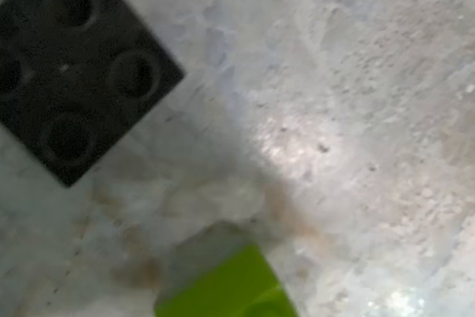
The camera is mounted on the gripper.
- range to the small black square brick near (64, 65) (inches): 3.3
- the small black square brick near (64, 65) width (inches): 1.2
